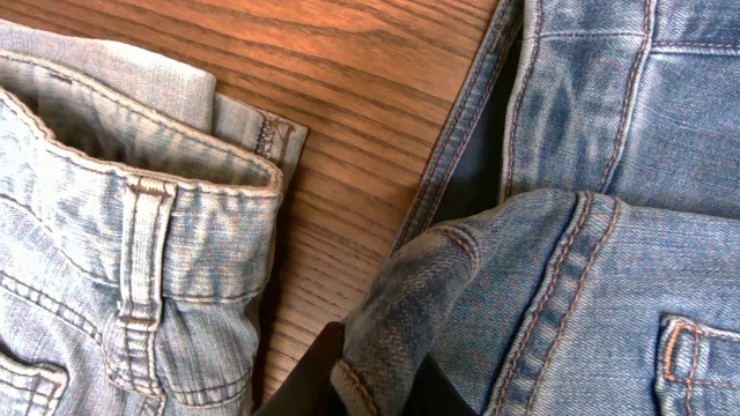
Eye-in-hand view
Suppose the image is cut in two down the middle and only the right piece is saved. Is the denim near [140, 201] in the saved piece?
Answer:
No.
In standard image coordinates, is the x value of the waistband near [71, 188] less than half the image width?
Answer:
Yes.
